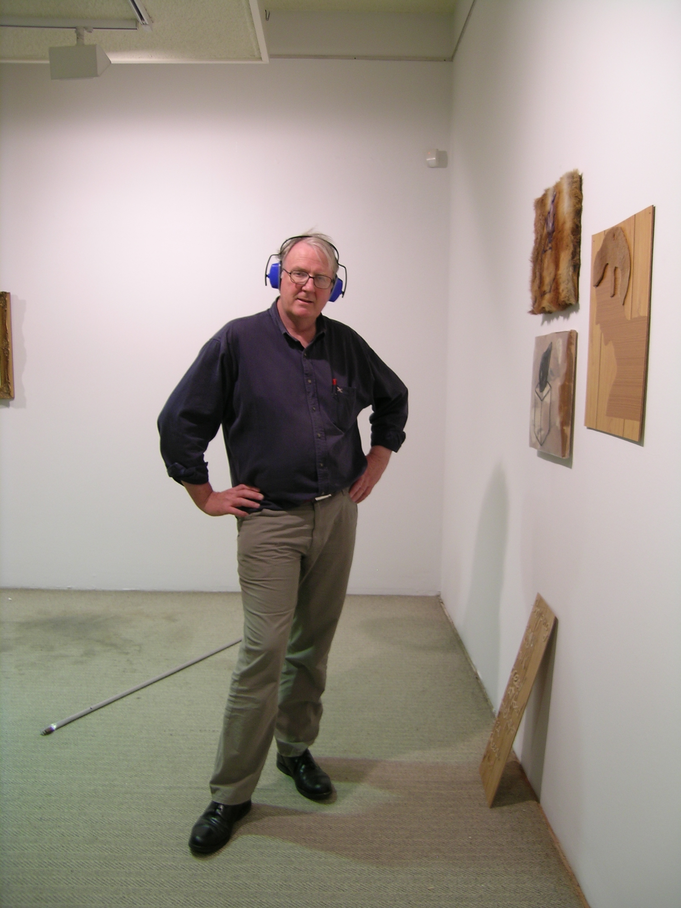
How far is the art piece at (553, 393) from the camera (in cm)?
223.3
